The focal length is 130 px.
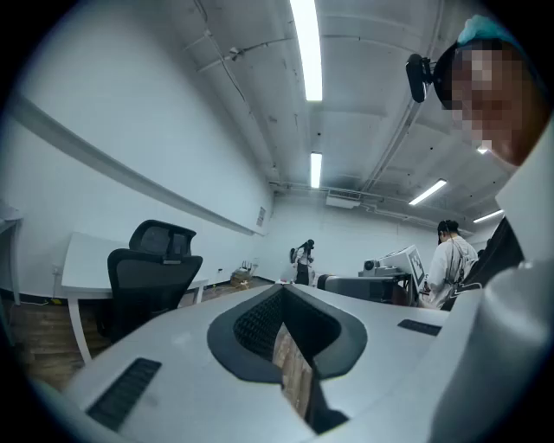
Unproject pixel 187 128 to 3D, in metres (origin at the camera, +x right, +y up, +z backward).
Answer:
(-1.126, 1.135, -1.215)

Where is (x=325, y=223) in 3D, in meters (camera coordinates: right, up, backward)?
(1.416, -0.094, -3.824)

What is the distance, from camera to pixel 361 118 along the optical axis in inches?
60.76

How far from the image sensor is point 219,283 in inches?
96.85

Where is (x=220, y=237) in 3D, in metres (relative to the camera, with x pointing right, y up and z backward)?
(-1.098, -0.318, -2.314)

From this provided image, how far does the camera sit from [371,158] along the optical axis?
2238 millimetres

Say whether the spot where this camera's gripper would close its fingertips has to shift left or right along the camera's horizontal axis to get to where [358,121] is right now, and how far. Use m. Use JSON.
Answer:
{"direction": "right", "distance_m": 1.281}

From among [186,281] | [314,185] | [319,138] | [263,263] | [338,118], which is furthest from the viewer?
[263,263]

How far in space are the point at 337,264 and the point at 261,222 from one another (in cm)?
247.4

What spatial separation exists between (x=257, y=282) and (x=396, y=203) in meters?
4.752

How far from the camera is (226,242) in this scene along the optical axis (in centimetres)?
250.1

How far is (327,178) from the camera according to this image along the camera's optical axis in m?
3.364

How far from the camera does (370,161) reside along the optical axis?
231.8cm

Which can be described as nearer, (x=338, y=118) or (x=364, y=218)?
(x=338, y=118)

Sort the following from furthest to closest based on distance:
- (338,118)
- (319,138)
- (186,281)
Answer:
(319,138)
(338,118)
(186,281)

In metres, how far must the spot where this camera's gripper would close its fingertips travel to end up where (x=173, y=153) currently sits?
1.804

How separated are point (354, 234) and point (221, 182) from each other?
369.6 cm

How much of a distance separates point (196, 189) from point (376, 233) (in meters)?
4.535

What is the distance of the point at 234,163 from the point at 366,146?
2.517 metres

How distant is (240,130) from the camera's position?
211.4 cm

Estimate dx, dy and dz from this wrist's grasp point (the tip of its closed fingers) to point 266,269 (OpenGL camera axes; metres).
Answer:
(-0.400, -1.445, -3.729)

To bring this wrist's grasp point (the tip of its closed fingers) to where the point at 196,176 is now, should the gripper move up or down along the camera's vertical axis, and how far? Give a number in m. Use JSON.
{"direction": "up", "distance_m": 0.641}

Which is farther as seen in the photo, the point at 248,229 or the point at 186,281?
the point at 248,229

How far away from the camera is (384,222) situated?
3.406 m

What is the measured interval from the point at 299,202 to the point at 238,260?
2552 mm

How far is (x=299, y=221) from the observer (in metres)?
4.011

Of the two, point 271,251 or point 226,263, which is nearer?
point 226,263
